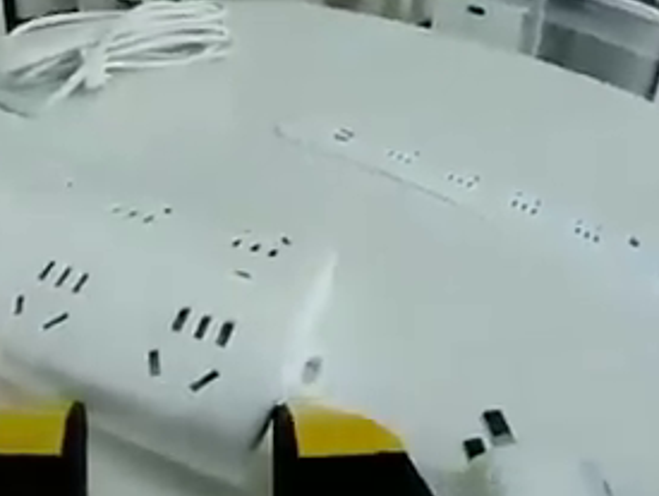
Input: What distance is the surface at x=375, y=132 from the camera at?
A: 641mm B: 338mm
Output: B
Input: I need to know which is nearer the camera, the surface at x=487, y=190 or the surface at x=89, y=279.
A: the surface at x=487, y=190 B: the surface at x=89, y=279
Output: B
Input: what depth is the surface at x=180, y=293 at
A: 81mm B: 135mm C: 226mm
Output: B
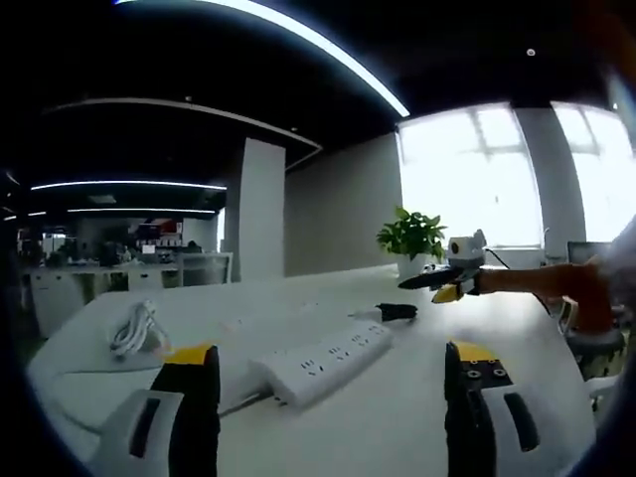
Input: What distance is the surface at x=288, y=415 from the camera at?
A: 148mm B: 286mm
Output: A
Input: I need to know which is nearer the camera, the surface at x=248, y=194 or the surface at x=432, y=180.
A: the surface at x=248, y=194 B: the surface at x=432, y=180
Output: B
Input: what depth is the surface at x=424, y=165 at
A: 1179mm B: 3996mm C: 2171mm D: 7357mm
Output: C
